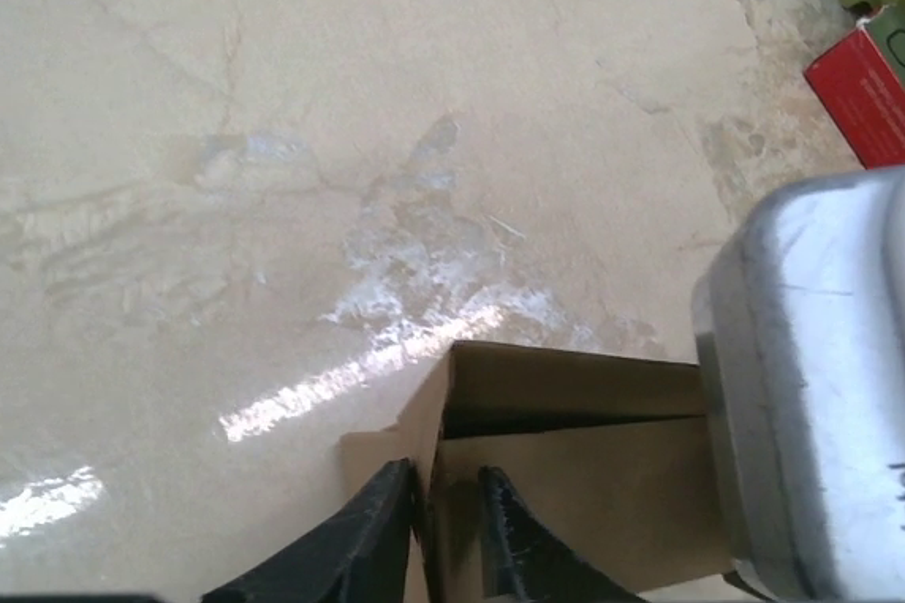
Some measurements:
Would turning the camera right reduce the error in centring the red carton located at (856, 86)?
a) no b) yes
b

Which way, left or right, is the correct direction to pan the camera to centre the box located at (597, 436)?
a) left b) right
b

